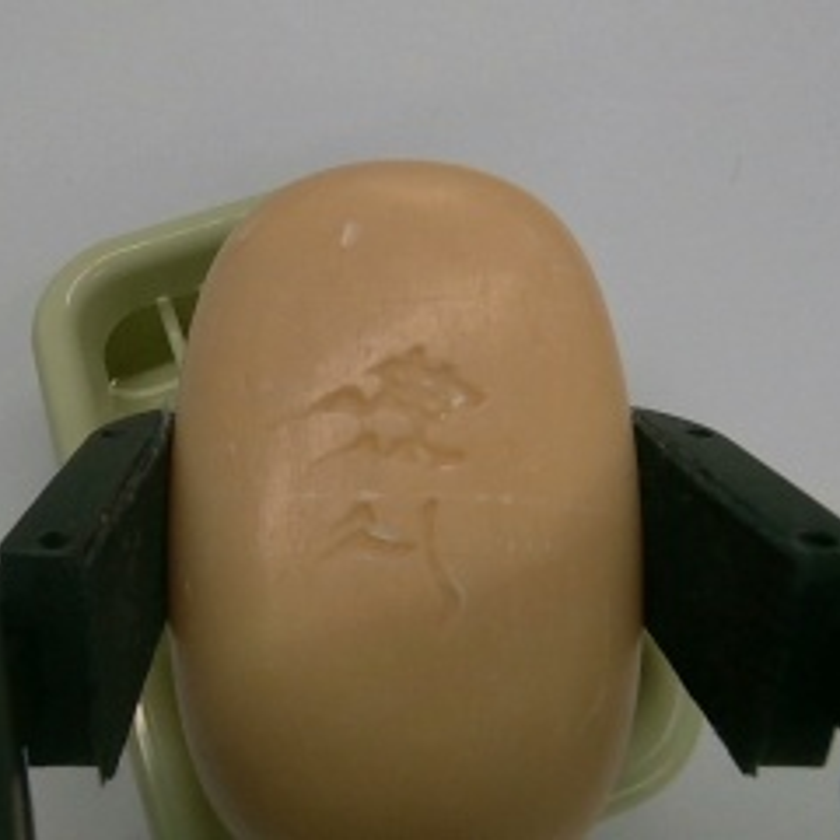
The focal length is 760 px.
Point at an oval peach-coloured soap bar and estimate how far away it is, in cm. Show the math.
Position in the image: (404, 498)
Endpoints: (173, 500), (635, 500)
Span in the image = 635 - 173 = 462 px
Actual span ≈ 5.1 cm
Depth = focal length · actual span / span in the image = 760 · 5.1 / 462 = 8.4 cm
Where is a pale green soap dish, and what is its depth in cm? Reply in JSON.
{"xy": [117, 306], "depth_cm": 14.8}
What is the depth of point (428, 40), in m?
0.214
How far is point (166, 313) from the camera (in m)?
0.154
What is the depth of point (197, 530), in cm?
8.2
